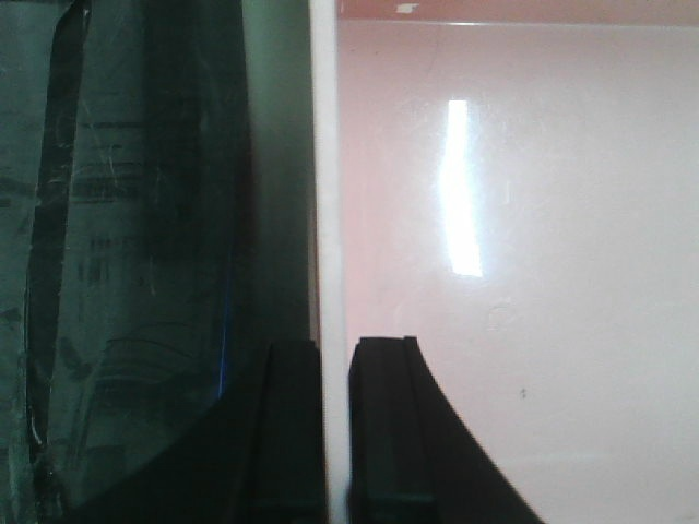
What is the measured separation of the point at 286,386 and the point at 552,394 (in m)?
0.138

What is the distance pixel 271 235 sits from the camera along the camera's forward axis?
27.0 centimetres

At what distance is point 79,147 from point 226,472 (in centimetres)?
24.9

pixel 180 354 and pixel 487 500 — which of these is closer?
pixel 487 500

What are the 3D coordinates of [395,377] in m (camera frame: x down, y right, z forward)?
(0.025, 0.010, 0.094)

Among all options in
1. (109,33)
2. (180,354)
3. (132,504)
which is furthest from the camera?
(109,33)

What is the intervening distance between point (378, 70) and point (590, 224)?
9.8 centimetres

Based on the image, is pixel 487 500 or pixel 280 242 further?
pixel 280 242

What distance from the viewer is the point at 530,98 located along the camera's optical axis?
207 mm

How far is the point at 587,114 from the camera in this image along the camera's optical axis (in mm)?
208

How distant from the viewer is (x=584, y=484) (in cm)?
19.9

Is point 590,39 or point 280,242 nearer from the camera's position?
point 590,39

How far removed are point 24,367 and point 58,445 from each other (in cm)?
3.9

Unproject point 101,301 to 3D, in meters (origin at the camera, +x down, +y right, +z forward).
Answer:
(0.031, -0.110, 0.255)

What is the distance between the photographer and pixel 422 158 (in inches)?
7.93

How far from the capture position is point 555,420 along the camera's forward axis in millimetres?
198

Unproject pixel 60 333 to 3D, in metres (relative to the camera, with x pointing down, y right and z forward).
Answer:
(0.045, -0.126, 0.249)

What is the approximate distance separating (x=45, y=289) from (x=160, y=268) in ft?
0.172

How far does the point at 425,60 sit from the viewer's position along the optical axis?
20.6 centimetres

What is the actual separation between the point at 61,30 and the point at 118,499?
11.75 inches

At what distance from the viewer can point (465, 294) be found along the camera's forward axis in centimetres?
19.8

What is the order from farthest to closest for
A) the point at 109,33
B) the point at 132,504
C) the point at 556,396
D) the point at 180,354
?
the point at 109,33
the point at 180,354
the point at 556,396
the point at 132,504

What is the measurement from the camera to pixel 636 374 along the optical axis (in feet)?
0.658
